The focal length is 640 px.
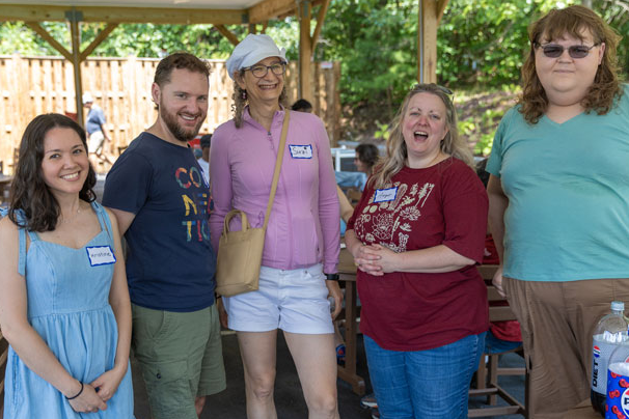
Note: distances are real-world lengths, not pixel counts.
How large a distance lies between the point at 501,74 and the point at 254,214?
1571 cm

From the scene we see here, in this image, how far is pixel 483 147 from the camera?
14000 mm

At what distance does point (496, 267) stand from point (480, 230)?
0.98 meters

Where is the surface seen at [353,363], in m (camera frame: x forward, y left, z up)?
(3.70, -0.22, -0.89)

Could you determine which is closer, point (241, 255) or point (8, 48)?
point (241, 255)

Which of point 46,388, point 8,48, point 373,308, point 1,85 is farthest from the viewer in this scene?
point 8,48

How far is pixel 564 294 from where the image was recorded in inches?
73.5

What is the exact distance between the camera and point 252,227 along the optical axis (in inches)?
88.2

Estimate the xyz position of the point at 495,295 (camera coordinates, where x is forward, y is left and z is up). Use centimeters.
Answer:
(294, -83, -39)

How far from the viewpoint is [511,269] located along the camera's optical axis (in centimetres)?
201

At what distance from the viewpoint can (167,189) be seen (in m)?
2.03

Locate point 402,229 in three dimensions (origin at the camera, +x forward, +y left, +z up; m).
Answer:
(2.06, -0.28, -0.07)

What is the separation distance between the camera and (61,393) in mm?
1772

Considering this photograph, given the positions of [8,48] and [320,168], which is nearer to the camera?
[320,168]

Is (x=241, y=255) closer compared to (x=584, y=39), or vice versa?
(x=584, y=39)

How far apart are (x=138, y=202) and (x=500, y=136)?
118 cm

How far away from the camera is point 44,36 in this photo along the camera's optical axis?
35.0 ft

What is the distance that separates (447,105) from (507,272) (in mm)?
586

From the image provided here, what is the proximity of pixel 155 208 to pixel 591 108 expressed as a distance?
1.34 meters

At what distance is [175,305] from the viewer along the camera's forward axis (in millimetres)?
2063

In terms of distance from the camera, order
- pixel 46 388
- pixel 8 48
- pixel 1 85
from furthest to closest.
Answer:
pixel 8 48, pixel 1 85, pixel 46 388

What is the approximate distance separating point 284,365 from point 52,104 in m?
11.8

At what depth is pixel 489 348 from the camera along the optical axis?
9.97 feet
